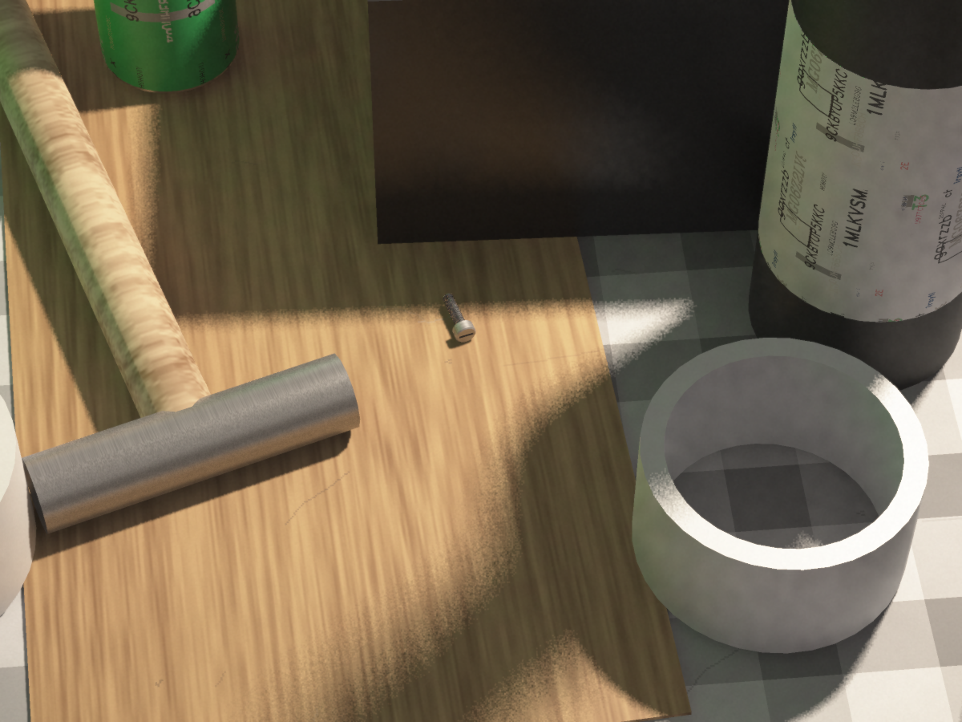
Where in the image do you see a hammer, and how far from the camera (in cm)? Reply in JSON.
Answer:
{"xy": [139, 328], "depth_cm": 85.1}

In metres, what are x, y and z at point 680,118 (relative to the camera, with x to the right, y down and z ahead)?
(0.069, -0.084, 0.866)

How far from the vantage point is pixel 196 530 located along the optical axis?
83.0 centimetres

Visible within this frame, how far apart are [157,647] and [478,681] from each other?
0.340 feet

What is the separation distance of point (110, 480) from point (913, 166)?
277mm

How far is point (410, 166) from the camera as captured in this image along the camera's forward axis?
2.880ft

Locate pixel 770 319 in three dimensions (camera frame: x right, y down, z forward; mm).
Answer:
(100, -14, 867)

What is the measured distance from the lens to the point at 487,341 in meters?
0.881

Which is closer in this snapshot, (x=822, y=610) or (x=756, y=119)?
(x=822, y=610)

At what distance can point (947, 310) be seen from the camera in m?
0.847

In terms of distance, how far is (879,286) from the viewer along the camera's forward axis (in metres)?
0.824

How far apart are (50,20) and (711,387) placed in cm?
32.5

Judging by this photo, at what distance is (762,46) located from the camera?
84.1 centimetres

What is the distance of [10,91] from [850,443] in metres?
0.336

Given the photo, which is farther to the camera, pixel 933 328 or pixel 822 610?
pixel 933 328

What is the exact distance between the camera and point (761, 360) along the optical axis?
0.818 m

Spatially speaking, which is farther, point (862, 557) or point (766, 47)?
point (766, 47)

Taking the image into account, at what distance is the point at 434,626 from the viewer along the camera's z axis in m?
0.808
